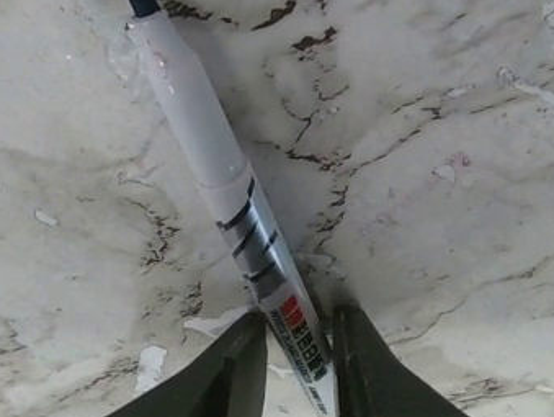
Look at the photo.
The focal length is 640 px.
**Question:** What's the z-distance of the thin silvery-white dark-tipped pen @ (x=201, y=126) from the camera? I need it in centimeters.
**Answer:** 10.2 cm

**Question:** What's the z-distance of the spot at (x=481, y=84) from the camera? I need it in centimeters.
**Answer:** 10.2 cm

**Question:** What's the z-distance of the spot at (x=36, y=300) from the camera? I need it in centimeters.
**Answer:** 14.4 cm

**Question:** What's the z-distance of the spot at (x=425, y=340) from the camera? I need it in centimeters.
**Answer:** 15.3 cm

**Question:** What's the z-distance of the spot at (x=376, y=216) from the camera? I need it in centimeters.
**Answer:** 12.4 cm

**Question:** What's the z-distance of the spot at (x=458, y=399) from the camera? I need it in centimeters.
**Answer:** 17.3 cm

